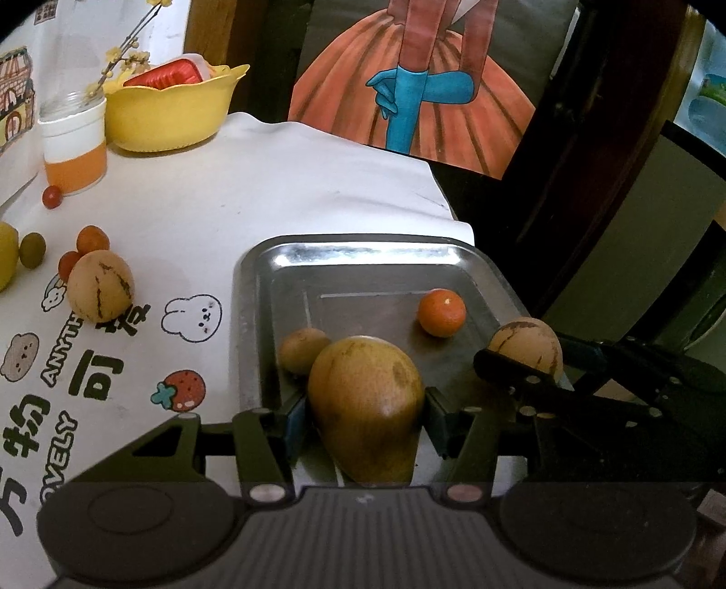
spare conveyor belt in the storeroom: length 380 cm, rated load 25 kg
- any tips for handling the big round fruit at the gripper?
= Grip it gently around its widest part so it doesn't bruise or roll away.
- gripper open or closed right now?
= partly open, around a large round fruit
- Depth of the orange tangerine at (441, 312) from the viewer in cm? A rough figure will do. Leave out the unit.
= 21
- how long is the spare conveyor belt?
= The spare conveyor belt is 380 cm long.
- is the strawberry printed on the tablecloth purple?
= no, it's red
